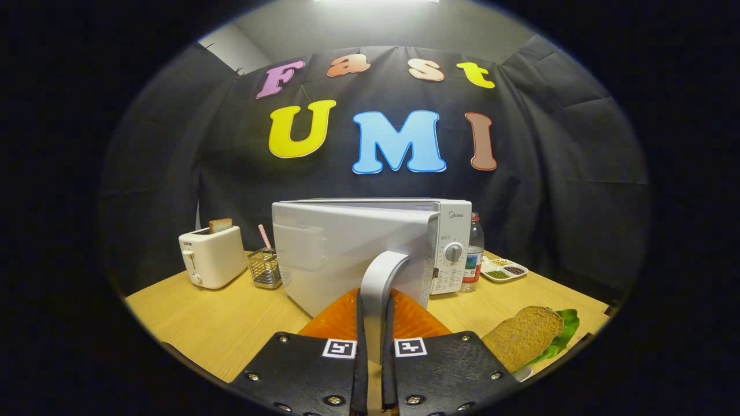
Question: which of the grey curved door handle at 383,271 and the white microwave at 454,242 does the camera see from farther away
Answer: the white microwave

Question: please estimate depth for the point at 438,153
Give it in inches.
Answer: about 25.7 inches

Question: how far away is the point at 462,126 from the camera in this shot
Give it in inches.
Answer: about 25.5 inches

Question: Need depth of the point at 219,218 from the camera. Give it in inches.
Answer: about 27.2 inches

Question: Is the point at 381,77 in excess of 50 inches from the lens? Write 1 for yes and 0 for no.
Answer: 0

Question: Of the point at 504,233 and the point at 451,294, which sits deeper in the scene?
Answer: the point at 504,233

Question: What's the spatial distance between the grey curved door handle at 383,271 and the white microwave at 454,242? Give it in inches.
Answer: about 10.7 inches

